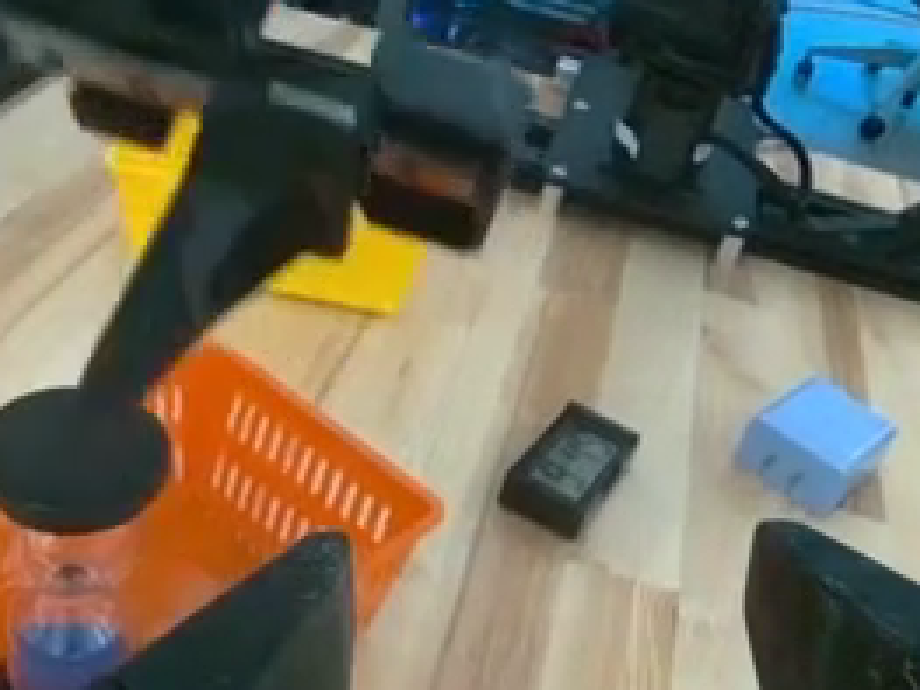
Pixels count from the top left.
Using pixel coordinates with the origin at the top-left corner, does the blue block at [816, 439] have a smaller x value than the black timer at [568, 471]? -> no
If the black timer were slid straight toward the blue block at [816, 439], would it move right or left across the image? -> right
